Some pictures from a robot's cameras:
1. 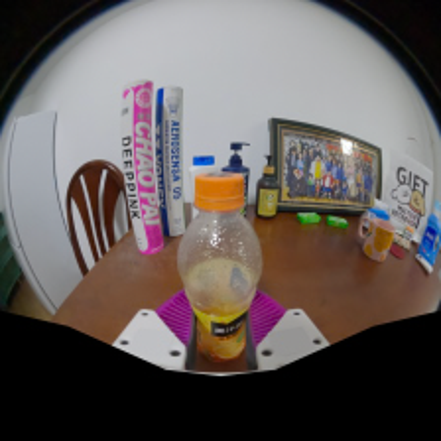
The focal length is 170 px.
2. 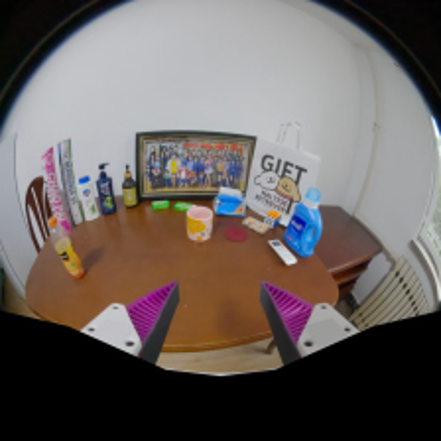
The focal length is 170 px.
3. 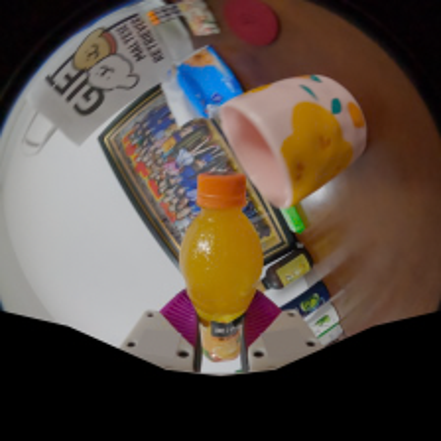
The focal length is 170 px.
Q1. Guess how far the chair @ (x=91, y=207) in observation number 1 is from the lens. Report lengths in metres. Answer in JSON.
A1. {"answer_m": 0.559}

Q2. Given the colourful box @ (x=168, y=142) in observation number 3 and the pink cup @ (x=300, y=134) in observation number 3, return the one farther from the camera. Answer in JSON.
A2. {"answer": "colourful box"}

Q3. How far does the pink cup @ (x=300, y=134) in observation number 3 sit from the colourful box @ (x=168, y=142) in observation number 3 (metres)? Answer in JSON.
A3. {"answer_m": 0.413}

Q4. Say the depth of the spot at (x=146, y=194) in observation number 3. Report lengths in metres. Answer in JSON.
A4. {"answer_m": 0.461}

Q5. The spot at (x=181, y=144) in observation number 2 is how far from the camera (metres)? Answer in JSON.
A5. {"answer_m": 0.776}

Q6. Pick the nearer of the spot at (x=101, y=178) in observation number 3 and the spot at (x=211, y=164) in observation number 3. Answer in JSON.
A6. {"answer": "spot at (x=211, y=164) in observation number 3"}

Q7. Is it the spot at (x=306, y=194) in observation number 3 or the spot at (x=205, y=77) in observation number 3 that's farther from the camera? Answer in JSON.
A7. {"answer": "spot at (x=205, y=77) in observation number 3"}

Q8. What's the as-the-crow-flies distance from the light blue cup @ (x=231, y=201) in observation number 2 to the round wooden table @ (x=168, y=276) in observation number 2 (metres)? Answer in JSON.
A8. {"answer_m": 0.442}

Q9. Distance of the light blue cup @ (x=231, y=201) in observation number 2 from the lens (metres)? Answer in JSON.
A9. {"answer_m": 0.776}

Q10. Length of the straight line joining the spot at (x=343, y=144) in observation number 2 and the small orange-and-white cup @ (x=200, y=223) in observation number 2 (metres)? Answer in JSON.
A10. {"answer_m": 1.299}

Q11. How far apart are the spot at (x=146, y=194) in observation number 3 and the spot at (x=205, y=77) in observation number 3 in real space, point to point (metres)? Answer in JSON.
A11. {"answer_m": 0.354}

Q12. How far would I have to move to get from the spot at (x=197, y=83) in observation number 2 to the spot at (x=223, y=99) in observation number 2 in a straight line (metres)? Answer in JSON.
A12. {"answer_m": 0.167}

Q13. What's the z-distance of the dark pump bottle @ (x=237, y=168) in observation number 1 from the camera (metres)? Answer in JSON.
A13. {"answer_m": 0.455}

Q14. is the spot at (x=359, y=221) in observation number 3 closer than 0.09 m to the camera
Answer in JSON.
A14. {"answer": false}

